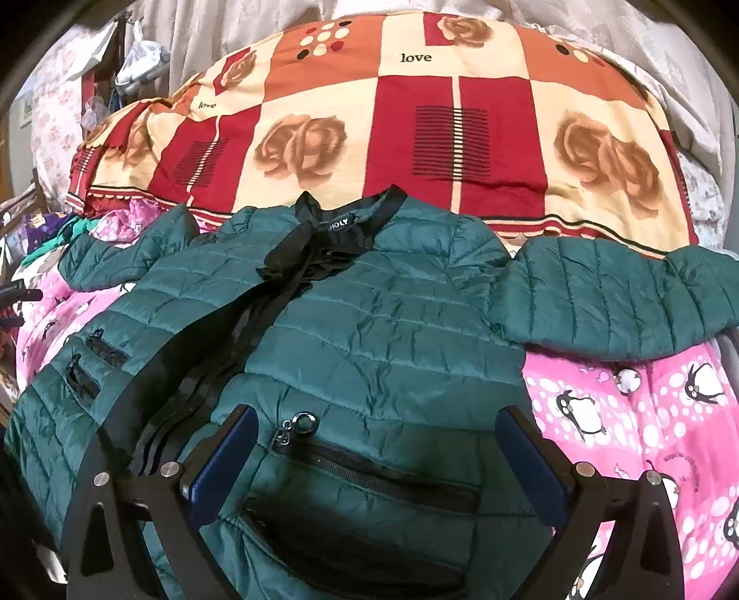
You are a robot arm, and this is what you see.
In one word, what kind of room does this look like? Bedroom
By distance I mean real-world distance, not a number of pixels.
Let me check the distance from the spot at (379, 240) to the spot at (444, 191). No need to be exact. The distance of the spot at (379, 240) from the spot at (444, 191) is about 12 centimeters.
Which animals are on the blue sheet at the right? Penguins, but the sheet is pink
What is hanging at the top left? A whitish plastic bag
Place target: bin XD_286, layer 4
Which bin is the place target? The place target is bin XD_286.
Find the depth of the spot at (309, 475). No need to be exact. The spot at (309, 475) lies at roughly 12 centimeters from the camera.
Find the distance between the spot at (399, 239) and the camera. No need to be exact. The depth of the spot at (399, 239) is 36 centimeters.
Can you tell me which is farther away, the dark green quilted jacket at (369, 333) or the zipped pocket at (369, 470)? In terms of distance to the camera, between the dark green quilted jacket at (369, 333) and the zipped pocket at (369, 470) the larger belongs to the dark green quilted jacket.
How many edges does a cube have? A cube has 12 edges.
